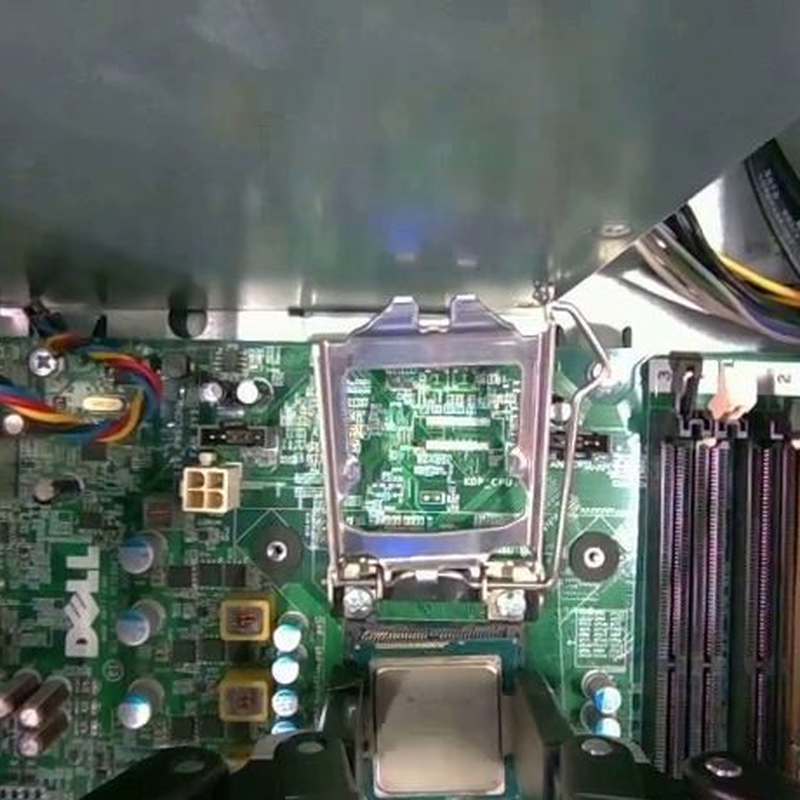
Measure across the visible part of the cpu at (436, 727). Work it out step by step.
True size ≈ 3.2 cm
Opposite edges: (435, 655), (438, 796)
Apparent size = √((438 − 435)² + (796 − 655)²) = 141 px
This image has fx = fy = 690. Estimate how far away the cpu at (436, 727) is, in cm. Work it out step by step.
Distance from the camera = focal length × true size / apparent size = 690 × 3.2 / 141 = 15.7 cm
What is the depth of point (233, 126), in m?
0.06
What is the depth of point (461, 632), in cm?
16.0
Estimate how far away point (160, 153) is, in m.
0.07
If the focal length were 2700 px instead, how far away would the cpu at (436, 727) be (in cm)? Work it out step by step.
Distance from the camera = focal length × true size / apparent size = 2700 × 3.2 / 141 = 61.3 cm
